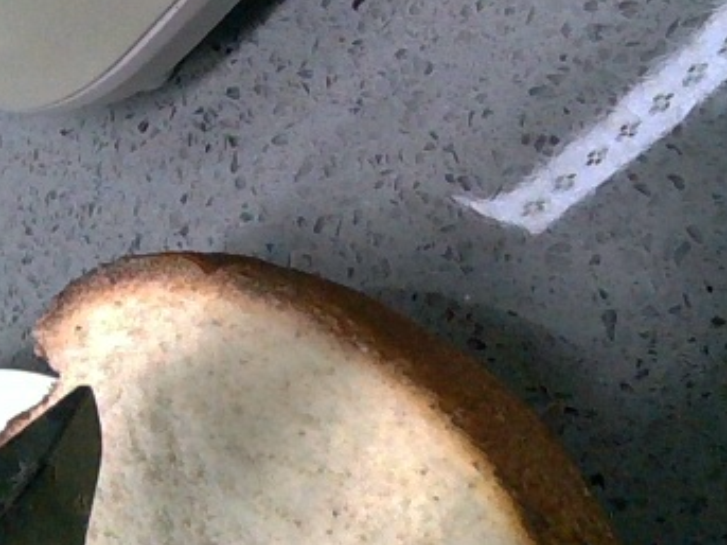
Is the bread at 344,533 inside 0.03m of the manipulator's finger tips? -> Yep
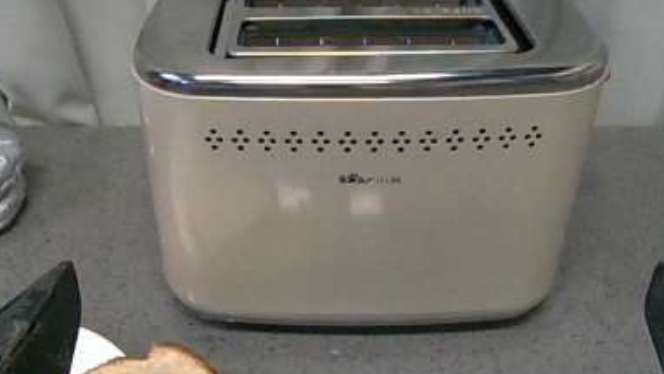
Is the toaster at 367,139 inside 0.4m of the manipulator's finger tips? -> Yep
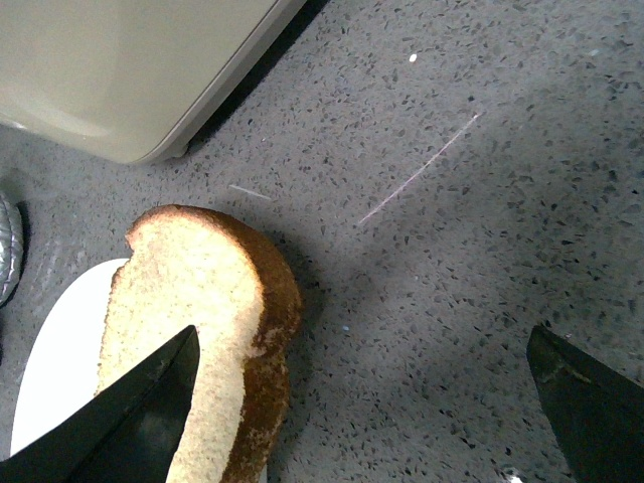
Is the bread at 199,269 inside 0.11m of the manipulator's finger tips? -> Yep
